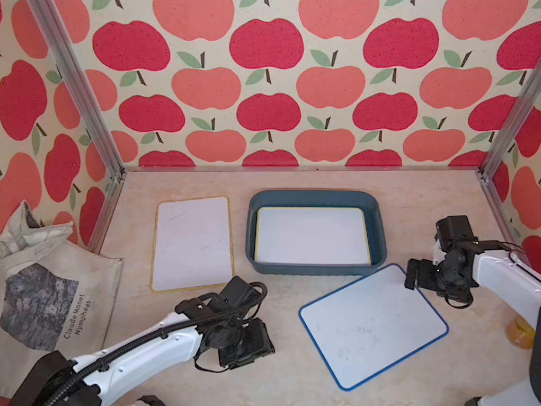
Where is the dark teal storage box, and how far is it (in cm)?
(303, 233), 105.1 cm
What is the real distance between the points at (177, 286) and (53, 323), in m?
0.270
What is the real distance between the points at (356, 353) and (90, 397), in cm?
59.3
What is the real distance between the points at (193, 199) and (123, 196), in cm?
21.2
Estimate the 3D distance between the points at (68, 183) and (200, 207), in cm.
35.1
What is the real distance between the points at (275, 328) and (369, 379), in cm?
23.2
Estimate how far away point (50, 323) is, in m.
0.837
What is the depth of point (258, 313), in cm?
72.1
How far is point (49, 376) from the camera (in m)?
0.436
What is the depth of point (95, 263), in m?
0.974
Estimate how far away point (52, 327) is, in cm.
83.2
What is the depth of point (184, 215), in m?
1.117
